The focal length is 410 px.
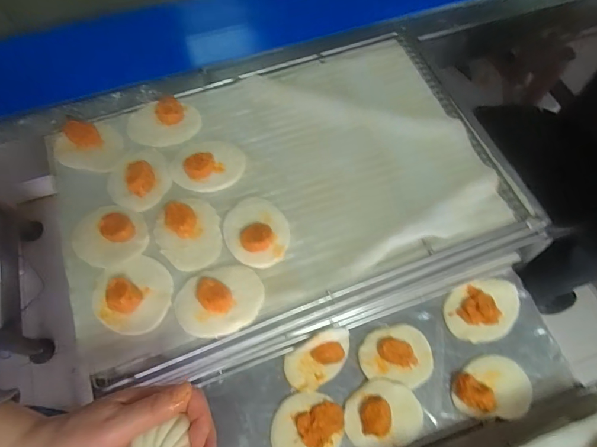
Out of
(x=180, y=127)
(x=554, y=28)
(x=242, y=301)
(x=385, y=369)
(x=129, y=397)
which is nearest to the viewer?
(x=129, y=397)

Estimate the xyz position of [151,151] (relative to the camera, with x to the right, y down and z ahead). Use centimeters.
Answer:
(-21.9, -10.8, 60.9)

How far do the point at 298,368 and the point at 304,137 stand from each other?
340 mm

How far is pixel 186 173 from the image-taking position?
58.6 cm

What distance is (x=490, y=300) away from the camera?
23.35 inches

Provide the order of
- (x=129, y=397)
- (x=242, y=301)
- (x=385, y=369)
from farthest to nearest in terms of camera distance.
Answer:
(x=385, y=369) > (x=242, y=301) > (x=129, y=397)

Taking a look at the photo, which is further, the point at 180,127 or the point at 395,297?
the point at 180,127

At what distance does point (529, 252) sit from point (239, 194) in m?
0.998

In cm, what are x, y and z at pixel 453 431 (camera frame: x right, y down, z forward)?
(20.3, 27.2, 53.1)

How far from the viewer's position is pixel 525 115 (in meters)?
0.921

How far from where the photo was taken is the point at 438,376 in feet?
1.881

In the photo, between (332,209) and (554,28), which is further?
(554,28)

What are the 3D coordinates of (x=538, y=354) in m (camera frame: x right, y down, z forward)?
(0.338, 0.185, 0.575)

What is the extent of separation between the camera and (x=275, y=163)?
0.605 metres

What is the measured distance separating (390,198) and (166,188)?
0.322m

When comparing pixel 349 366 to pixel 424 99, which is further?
pixel 424 99

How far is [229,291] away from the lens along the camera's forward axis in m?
0.511

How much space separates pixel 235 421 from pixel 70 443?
291 mm

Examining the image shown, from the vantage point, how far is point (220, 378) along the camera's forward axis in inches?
21.49

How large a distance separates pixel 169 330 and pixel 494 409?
1.403ft

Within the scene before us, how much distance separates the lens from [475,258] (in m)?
0.574

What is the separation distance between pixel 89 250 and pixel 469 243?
0.510 m

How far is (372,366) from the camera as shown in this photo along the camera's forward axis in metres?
0.566
